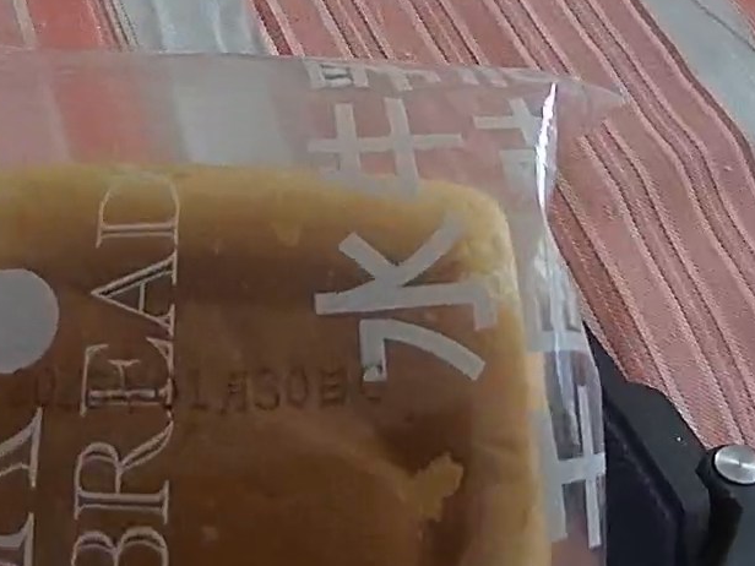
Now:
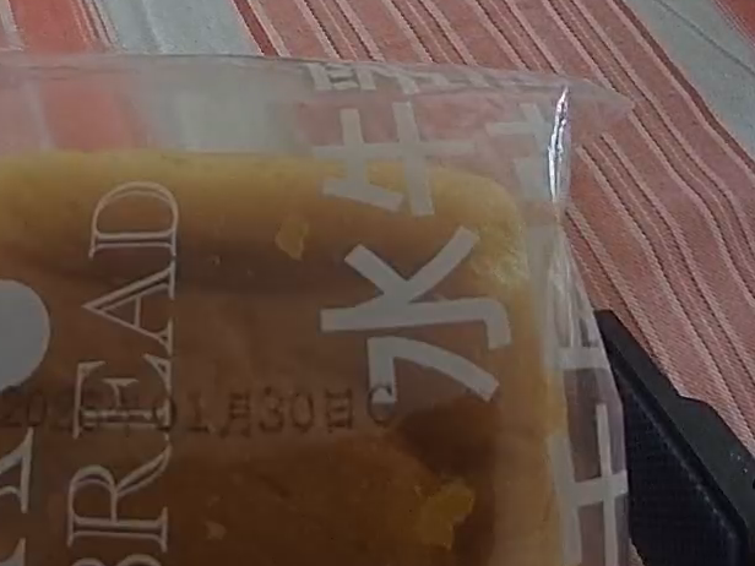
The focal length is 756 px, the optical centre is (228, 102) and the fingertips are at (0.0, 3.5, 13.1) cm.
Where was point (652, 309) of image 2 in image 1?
[621, 255]
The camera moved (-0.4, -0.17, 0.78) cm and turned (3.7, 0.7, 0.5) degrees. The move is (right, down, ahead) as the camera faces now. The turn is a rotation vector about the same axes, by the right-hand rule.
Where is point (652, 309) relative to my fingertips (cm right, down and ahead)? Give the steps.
In image 1: (621, 255)
Lens distortion: too large to triangulate
Depth ≈ 11.2 cm
Right of the camera ≈ 7.3 cm
Down from the camera ≈ 3.6 cm
Offset = (right, down, depth) - fingertips = (7.3, 3.6, 11.2) - (0.0, 3.5, 13.1) = (7.3, 0.1, -1.9) cm
Between the fingers? no
